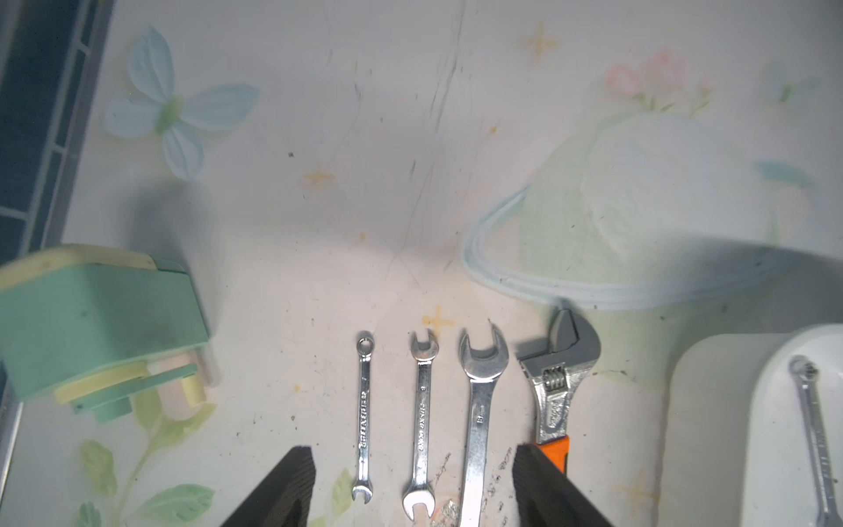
[request] How far is the small wrench @ column 361, row 487 from the tool's pointing line, up or down, in the wrist camera image, in cm?
[reply] down: 13.5
[request] Is the small wrench @ column 361, row 487 left or right of the gripper, and by how much, in cm?
[reply] left: 3.7
[request] How far in front of the end effector tip, along its axis, is the small wrench @ column 361, row 487, in cm?
[reply] 6.6
